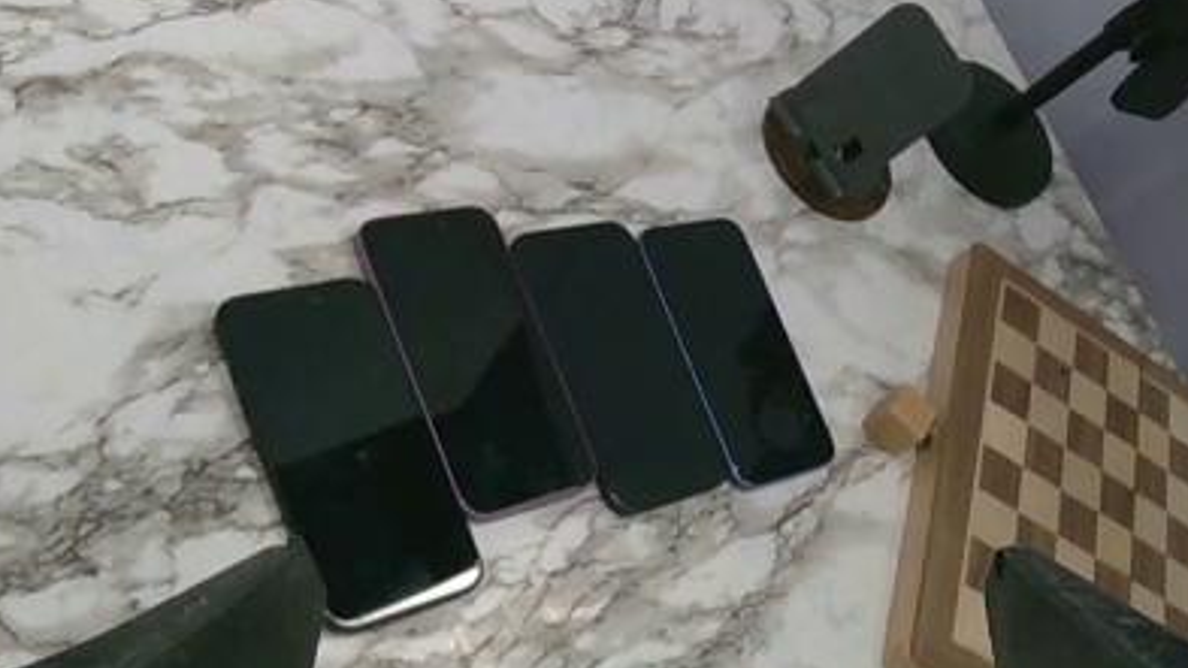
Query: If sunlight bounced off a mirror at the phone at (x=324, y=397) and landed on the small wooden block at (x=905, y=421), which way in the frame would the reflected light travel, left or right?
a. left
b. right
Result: b
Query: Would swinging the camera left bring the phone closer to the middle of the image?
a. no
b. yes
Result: b
